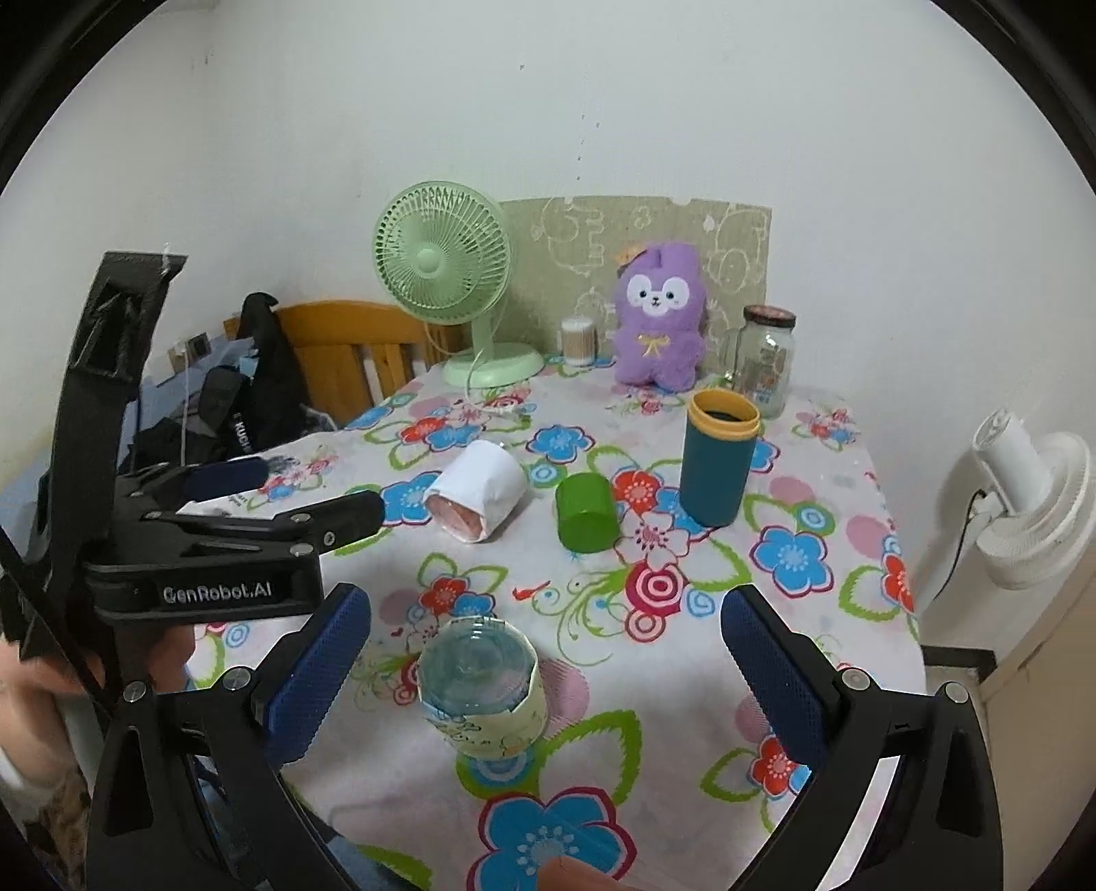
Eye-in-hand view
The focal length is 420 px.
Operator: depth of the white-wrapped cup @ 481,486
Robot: 33.8 centimetres
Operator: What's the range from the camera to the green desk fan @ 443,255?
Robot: 49.6 centimetres
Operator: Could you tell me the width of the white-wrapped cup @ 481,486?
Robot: 8.9 centimetres
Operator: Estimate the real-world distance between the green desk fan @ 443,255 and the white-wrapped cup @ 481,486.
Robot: 34.6 centimetres
